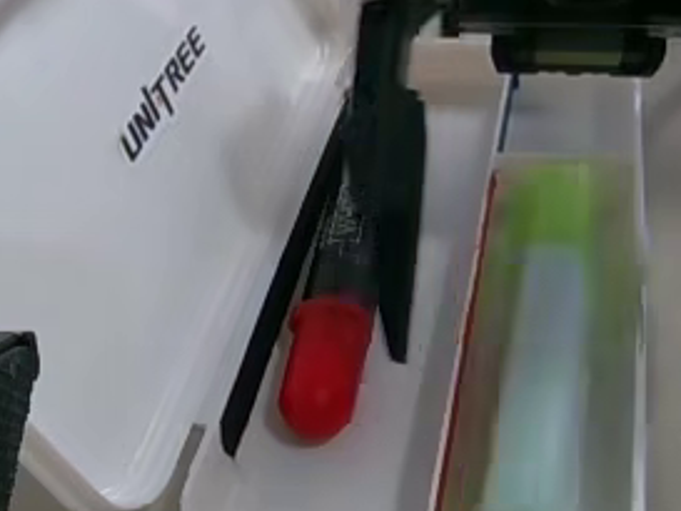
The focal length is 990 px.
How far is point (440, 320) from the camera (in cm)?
23.1
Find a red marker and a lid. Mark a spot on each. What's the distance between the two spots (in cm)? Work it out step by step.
Red marker: pixel (335, 317), depth ≈ 22.0 cm
Lid: pixel (81, 168), depth ≈ 20.3 cm
Gap in the image plane ≈ 6.2 cm
Depth gap = 22.0 - 20.3 = 1.7 cm
Straight-line distance = √(gap in the image plane² + depth gap²) = √(6.2² + 1.7²) = 6.4 cm
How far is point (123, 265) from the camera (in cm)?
20.9
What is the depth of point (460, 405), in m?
0.210
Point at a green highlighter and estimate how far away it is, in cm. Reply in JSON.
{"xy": [530, 502], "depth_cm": 18.5}
